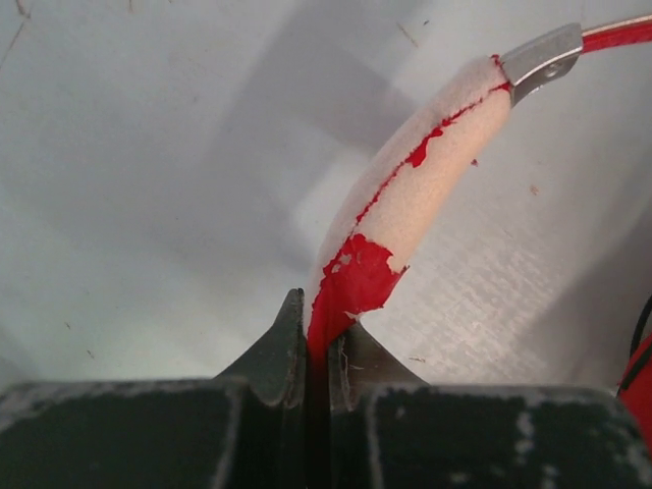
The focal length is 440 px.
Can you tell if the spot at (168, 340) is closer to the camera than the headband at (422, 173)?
Nope

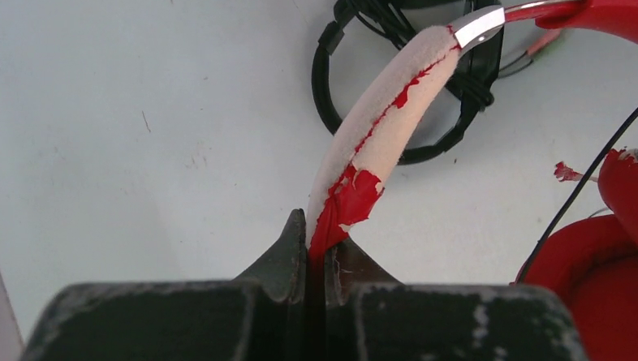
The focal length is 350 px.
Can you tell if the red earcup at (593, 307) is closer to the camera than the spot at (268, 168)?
Yep

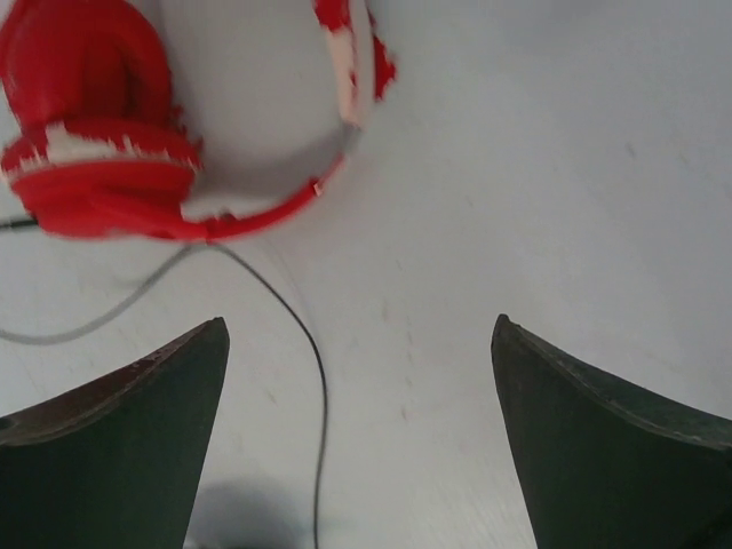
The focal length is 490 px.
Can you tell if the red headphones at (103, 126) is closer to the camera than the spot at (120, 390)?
Nope

